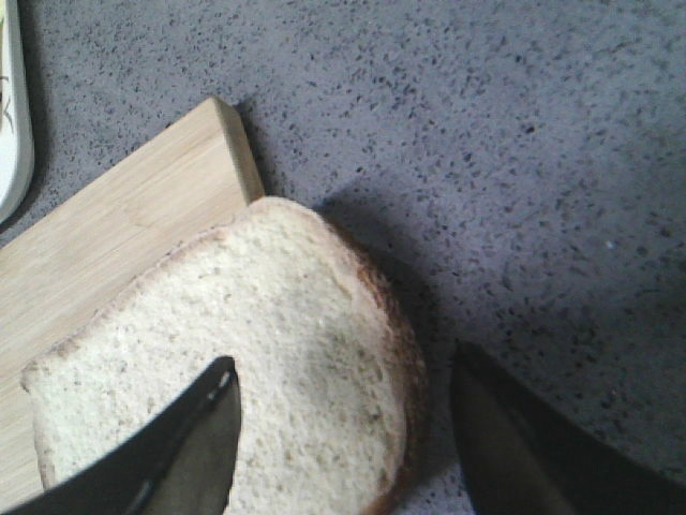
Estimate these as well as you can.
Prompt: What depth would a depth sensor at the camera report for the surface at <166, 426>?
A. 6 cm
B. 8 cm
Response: B. 8 cm

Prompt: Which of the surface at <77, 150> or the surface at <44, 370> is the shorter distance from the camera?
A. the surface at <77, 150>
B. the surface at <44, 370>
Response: B. the surface at <44, 370>

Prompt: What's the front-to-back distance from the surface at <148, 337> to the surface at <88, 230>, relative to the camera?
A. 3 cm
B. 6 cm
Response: B. 6 cm

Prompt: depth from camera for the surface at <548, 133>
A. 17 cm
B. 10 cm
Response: A. 17 cm

